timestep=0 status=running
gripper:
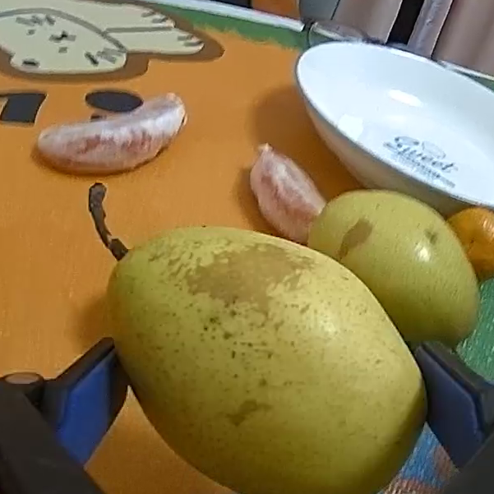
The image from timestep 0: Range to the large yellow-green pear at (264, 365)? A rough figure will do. Depth: 113 mm.
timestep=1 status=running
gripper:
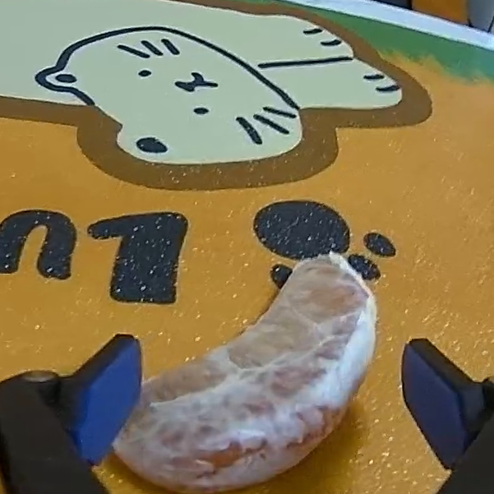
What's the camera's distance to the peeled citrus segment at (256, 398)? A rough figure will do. 139 mm, roughly.
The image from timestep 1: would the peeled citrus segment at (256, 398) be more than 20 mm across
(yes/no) yes
